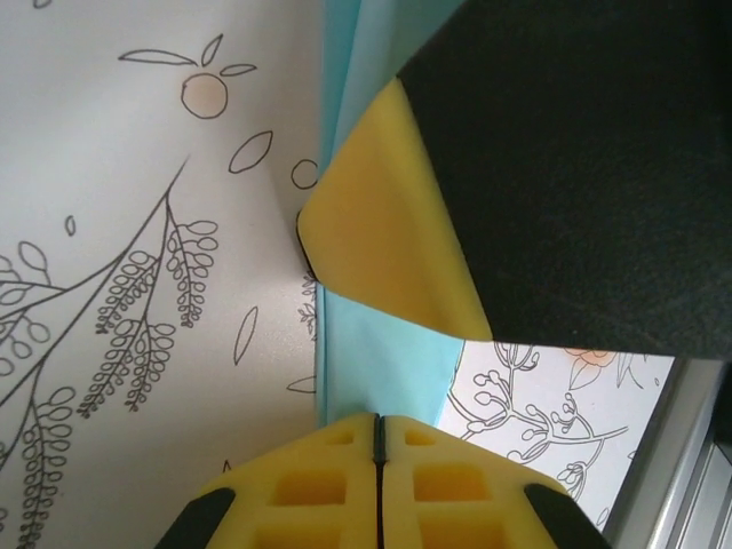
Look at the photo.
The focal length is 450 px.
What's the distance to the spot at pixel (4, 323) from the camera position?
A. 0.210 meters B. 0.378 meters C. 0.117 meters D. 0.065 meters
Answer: D
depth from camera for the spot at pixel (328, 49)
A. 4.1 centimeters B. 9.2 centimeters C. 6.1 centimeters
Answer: B
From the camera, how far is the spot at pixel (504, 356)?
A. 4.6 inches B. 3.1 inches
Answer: A
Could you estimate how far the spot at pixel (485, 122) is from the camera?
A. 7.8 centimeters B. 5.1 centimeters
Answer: B
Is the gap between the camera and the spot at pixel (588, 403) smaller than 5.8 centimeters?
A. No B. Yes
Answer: A
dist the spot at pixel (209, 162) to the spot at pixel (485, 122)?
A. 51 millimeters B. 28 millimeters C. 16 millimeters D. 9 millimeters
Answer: A
